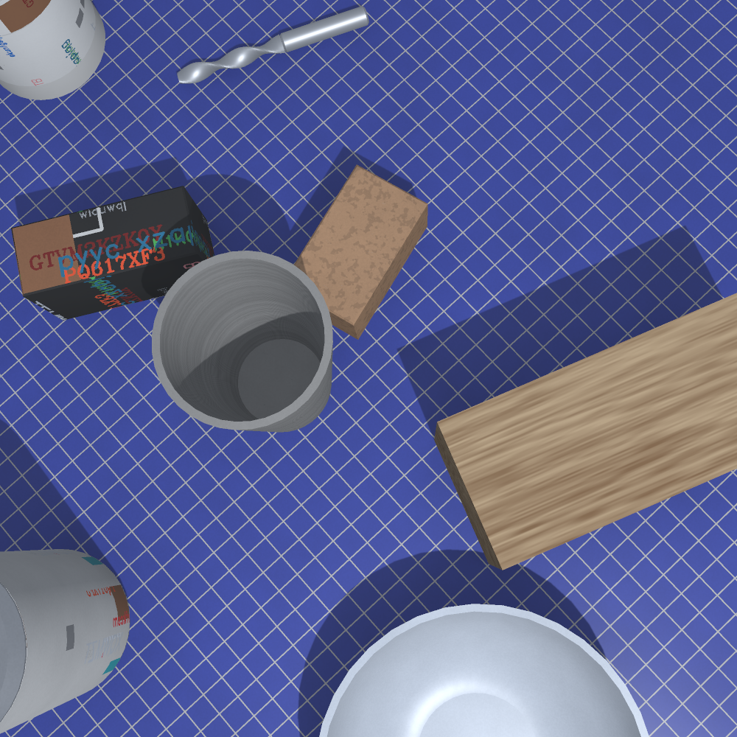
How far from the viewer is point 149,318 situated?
1.477 ft

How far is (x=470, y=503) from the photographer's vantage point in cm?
37.0

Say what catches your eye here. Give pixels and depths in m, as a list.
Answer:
- box (362, 247): 0.416 m

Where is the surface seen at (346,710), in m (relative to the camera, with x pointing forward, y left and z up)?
(0.386, 0.009, -0.141)

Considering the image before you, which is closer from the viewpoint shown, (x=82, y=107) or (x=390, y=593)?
(x=390, y=593)

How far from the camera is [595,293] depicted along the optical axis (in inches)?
17.35

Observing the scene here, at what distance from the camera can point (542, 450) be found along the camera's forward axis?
35.8 centimetres

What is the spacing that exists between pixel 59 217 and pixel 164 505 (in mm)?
138

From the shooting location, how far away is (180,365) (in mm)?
362

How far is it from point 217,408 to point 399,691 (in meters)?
0.147

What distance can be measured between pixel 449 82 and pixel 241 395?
0.606 feet

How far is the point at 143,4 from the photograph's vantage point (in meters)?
0.479

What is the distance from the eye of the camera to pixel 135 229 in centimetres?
40.7

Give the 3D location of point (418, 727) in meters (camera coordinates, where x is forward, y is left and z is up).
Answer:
(0.408, -0.022, -0.156)

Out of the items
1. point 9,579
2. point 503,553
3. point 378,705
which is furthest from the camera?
point 378,705

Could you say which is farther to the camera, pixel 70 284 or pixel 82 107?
pixel 82 107

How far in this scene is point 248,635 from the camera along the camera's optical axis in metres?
0.422

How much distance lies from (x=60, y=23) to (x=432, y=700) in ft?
1.138
